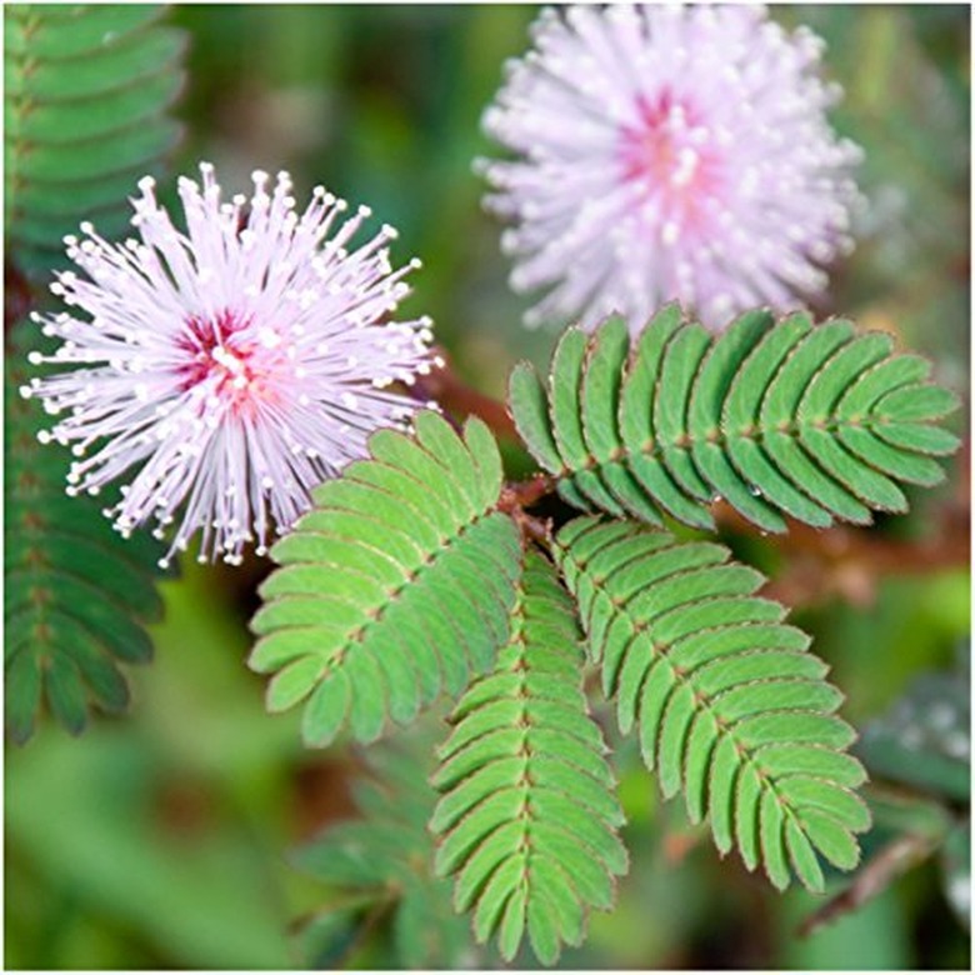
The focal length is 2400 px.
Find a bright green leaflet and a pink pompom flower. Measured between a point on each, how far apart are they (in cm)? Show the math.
Bright green leaflet: at (733, 419), depth ~ 14.2 cm
Pink pompom flower: at (228, 359), depth ~ 14.0 cm
Gap in the image plane ~ 3.0 cm
Depth gap = 14.2 - 14.0 = 0.2 cm
Distance = sqrt(gap in the image plane**2 + depth gap**2) = sqrt(3.0**2 + 0.2**2) = 3.0 cm
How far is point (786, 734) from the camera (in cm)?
13.6
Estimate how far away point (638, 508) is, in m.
0.14
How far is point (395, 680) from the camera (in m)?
0.13
